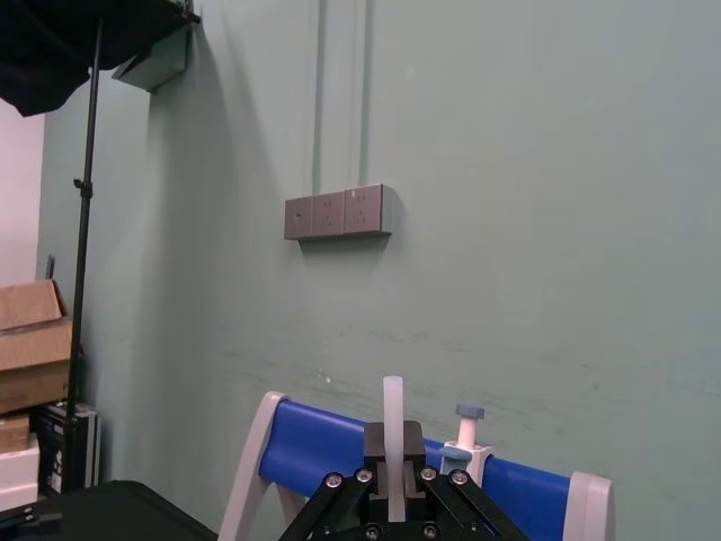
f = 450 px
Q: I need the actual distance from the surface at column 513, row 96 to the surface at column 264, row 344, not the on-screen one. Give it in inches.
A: approximately 29.0 in
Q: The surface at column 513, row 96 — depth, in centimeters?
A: approximately 69.1 cm
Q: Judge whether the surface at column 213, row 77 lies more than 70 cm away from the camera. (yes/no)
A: yes
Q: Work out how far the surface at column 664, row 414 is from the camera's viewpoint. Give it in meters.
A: approximately 0.540 m
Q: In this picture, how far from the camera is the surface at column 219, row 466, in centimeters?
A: approximately 114.3 cm
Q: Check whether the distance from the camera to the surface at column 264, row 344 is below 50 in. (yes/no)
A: yes
